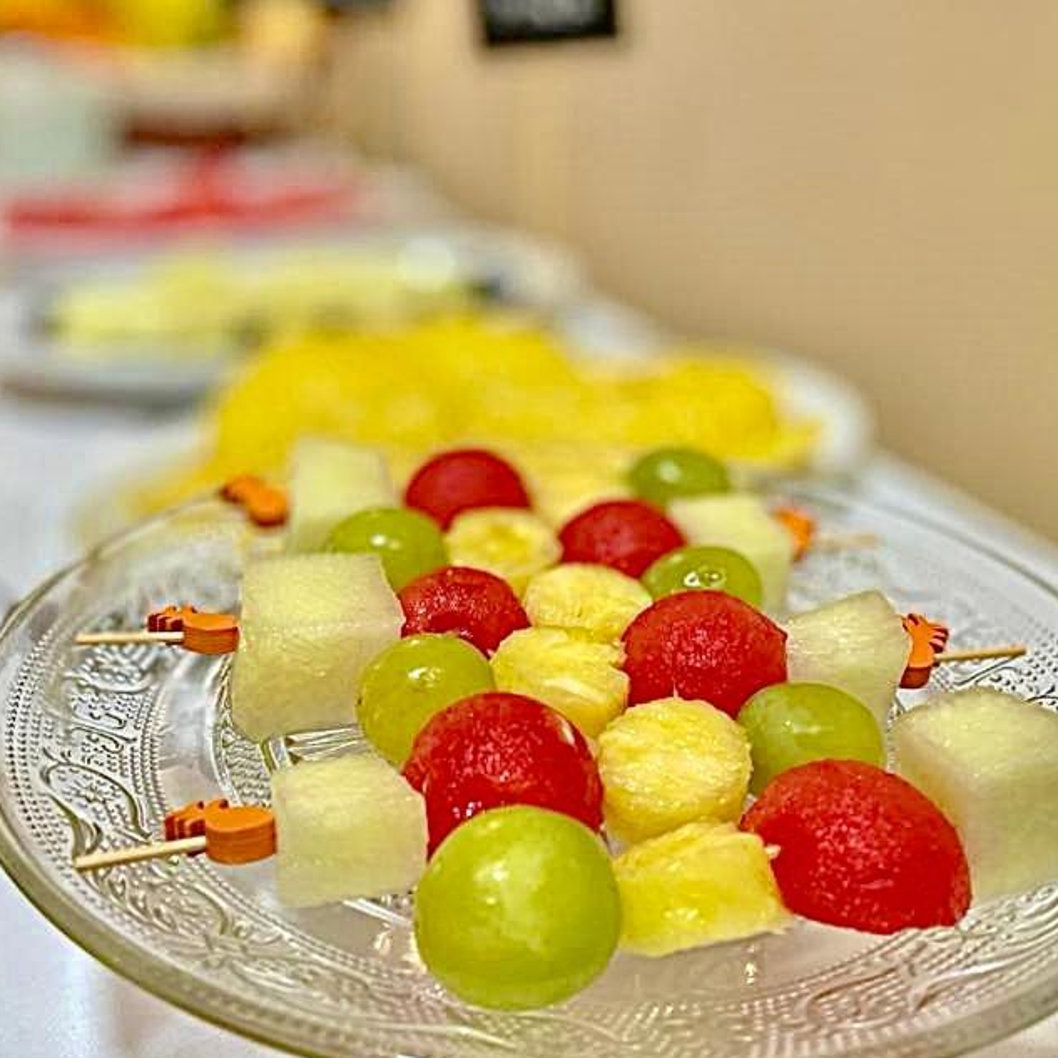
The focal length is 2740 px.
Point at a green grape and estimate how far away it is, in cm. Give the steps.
Pixel: (517, 908)
Opposite edges: (438, 978), (597, 836)
Span in the image = √((597 − 438)² + (978 − 836)²) = 213 px
Real span ≈ 2.4 cm
Distance = focal length × real span ÷ span in the image = 2740 × 2.4 ÷ 213 = 30.9 cm
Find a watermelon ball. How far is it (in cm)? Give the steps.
Pixel: (861, 849)
Opposite edges: (759, 799), (968, 901)
Span in the image = √((968 − 759)² + (901 − 799)²) = 233 px
Real span ≈ 2.7 cm
Distance = focal length × real span ÷ span in the image = 2740 × 2.7 ÷ 233 = 31.8 cm
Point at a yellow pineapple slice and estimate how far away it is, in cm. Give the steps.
Pixel: (696, 890)
Opposite edges: (620, 901), (773, 878)
Span in the image = √((773 − 620)² + (901 − 878)²) = 155 px
Real span ≈ 1.8 cm
Distance = focal length × real span ÷ span in the image = 2740 × 1.8 ÷ 155 = 31.8 cm
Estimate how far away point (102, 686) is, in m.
0.374
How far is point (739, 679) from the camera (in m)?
0.352
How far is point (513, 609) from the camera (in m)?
0.369
